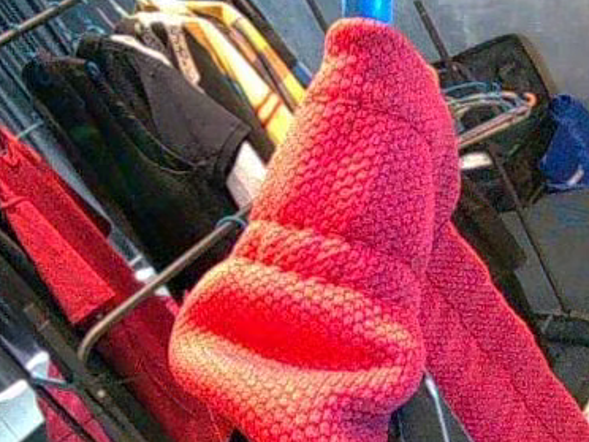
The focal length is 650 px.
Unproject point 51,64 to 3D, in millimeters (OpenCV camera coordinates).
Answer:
(-364, -234, 979)

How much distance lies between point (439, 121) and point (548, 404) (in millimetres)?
61

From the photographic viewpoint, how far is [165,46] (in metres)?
1.012

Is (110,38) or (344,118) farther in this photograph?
(110,38)

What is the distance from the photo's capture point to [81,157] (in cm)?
102.3

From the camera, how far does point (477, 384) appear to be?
11.1 cm

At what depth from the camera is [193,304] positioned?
3.32 inches

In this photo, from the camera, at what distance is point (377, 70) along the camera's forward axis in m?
0.089

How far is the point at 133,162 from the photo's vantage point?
1.008m

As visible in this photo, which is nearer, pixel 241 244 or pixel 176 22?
pixel 241 244

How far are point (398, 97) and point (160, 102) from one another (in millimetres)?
955

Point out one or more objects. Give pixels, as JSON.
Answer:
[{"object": "black metal clothes rack", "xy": [29, 26]}]

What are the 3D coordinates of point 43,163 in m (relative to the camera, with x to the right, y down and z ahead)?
(-0.398, -0.090, 1.026)

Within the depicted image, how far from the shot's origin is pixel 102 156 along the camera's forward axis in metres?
1.017

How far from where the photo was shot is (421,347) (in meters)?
0.077

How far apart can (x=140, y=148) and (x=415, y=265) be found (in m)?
0.969

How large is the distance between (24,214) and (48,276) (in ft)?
0.315
